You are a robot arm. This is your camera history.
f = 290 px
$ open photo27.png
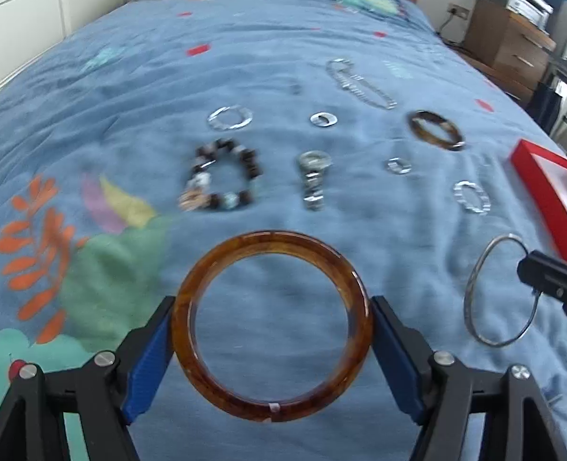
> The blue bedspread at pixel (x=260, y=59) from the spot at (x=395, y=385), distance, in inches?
16.4 in
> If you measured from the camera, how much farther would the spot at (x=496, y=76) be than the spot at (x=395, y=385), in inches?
45.7 in
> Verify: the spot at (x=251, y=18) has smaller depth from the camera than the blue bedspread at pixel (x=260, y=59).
nope
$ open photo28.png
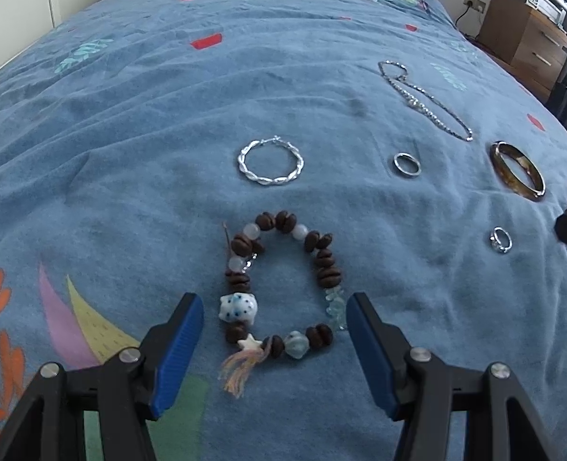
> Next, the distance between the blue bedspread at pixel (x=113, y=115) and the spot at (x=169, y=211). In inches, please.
4.2 in
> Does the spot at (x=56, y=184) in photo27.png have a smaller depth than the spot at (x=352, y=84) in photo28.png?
yep
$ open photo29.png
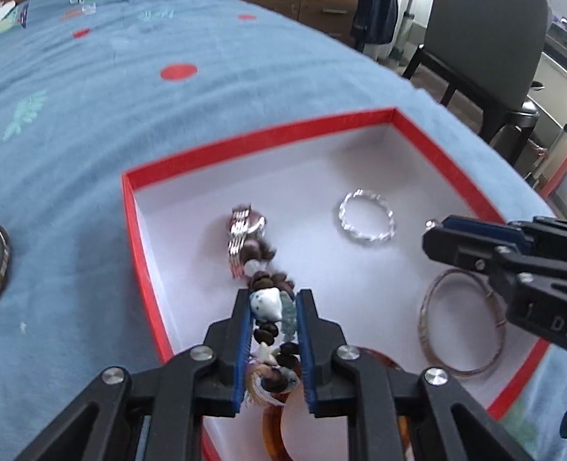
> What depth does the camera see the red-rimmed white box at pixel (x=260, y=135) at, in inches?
6.7 in
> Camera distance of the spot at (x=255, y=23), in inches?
17.3 in
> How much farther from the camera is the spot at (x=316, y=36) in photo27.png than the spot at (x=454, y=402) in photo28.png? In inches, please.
17.3 in
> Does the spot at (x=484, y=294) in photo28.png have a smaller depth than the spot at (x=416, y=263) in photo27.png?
yep
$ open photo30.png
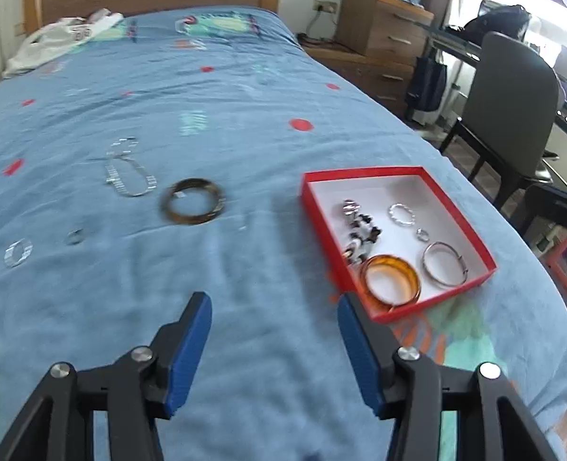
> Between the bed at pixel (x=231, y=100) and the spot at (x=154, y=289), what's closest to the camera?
the spot at (x=154, y=289)
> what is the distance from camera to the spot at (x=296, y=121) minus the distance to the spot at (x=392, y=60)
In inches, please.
-39.0 in
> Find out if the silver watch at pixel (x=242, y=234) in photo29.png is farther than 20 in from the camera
nope
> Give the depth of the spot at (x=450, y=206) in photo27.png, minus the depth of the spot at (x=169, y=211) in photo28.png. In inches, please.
3.3 in
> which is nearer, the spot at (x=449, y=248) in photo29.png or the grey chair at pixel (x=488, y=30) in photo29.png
the spot at (x=449, y=248) in photo29.png
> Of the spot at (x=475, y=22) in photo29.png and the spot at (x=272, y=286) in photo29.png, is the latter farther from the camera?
nope
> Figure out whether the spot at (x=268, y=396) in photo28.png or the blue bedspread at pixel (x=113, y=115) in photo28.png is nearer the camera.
the spot at (x=268, y=396) in photo28.png
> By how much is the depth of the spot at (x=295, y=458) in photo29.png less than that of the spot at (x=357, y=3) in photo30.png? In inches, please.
49.8 in
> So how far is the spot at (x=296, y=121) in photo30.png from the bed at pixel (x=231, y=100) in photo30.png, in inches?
6.1 in
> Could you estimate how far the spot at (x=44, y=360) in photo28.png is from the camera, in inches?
3.6 in
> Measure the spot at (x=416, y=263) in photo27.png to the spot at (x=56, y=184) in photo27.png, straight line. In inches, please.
11.9 in
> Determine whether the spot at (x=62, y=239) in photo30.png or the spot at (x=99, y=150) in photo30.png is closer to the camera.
the spot at (x=62, y=239) in photo30.png
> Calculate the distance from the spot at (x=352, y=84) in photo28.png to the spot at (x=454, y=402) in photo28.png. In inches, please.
10.3 in
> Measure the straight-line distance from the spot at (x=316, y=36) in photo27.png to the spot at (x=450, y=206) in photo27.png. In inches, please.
18.6 in
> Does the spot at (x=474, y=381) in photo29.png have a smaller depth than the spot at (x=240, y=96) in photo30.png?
yep
